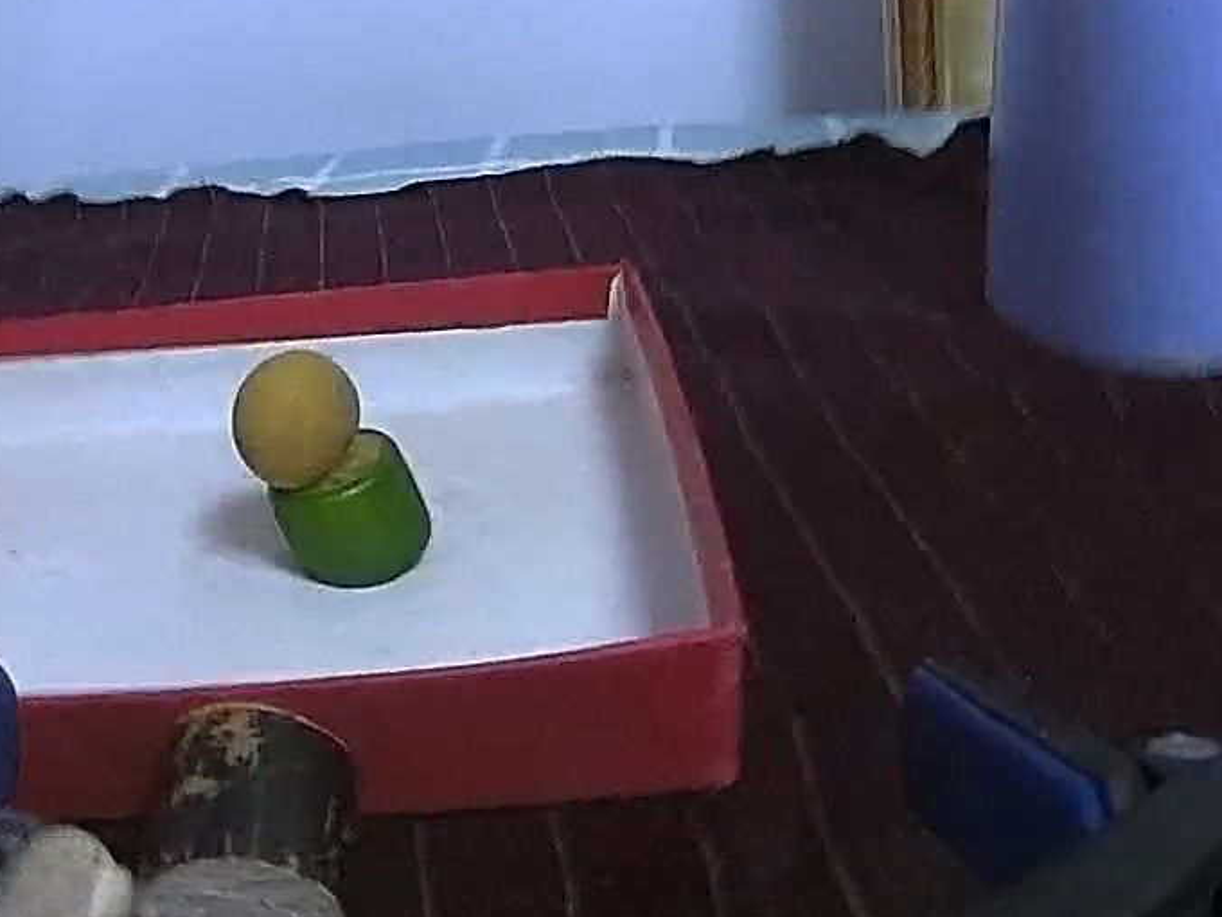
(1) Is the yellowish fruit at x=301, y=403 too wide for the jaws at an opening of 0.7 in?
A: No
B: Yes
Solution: B: Yes
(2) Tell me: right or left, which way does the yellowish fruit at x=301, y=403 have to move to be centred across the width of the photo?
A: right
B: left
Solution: A: right
